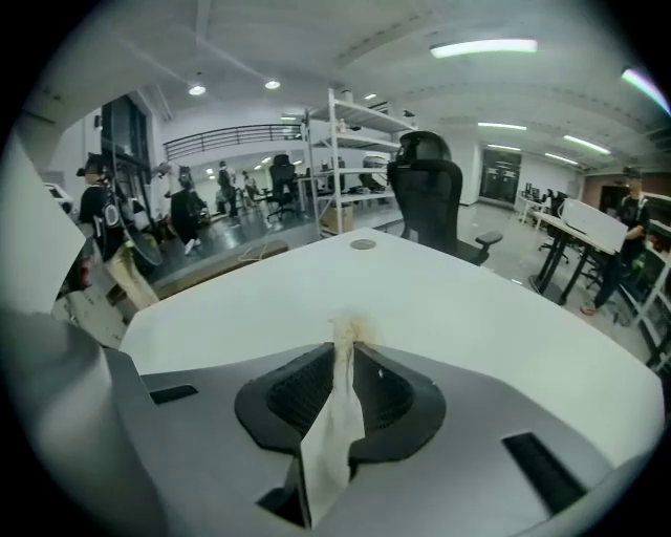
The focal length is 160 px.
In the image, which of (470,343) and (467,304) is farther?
(467,304)

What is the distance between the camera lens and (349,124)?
2040 mm

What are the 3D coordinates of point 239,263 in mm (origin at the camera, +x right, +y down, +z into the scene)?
(-1182, -24, 1619)

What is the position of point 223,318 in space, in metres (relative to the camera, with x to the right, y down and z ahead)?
(-0.158, 0.070, 0.175)

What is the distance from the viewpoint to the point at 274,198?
2723 mm

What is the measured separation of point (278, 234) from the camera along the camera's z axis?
7.583 ft

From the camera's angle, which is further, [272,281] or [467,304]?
[272,281]

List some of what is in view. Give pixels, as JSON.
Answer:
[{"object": "off-white paper tissue", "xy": [333, 420]}]

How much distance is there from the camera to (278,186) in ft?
8.430

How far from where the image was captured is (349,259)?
0.288 meters

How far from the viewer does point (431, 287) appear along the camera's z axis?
20.0 centimetres

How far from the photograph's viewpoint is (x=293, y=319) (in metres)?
0.173

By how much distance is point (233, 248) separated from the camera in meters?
2.003

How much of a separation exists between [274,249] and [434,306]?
6.548ft

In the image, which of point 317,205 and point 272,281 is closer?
point 272,281

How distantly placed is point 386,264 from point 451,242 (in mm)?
642

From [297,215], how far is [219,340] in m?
3.307

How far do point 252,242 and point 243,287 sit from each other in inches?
89.05
